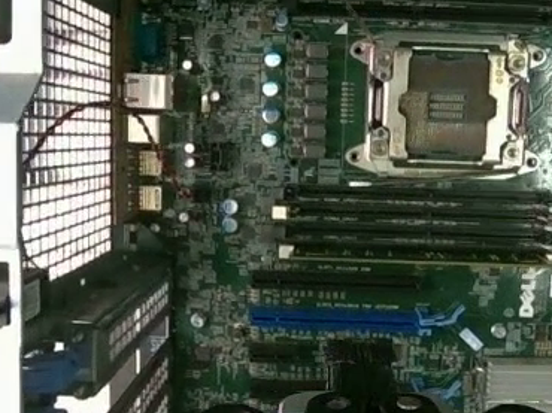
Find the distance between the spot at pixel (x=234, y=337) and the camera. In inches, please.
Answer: 13.0
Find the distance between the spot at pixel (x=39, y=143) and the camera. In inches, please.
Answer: 8.1
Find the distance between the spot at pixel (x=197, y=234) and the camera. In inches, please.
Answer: 12.9
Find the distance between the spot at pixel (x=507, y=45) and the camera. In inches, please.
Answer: 11.7
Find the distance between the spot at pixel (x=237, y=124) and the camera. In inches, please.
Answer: 12.5
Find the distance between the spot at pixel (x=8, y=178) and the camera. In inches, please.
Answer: 6.9
